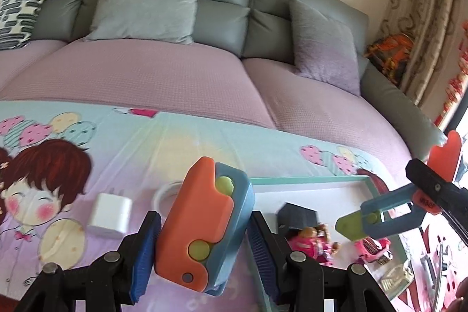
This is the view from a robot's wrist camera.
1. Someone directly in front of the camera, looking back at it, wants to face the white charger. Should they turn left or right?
right
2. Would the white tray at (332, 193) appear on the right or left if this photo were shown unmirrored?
right
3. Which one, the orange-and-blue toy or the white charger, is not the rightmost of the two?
the white charger
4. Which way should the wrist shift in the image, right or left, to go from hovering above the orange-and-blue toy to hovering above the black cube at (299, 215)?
right
